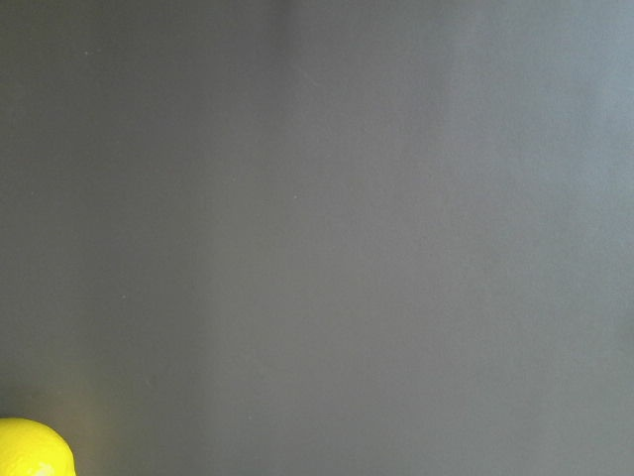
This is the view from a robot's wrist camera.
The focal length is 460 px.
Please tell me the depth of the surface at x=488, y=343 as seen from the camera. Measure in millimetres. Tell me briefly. Depth: 365 mm.
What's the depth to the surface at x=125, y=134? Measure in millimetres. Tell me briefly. About 328 mm.
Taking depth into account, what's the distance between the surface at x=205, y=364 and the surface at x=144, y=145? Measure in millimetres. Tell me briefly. Straight line: 170 mm.
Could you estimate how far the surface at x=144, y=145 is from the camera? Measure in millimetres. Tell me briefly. The surface at x=144, y=145 sits about 329 mm away.
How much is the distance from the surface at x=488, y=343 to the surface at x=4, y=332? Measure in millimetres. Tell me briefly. That's roughly 371 mm.
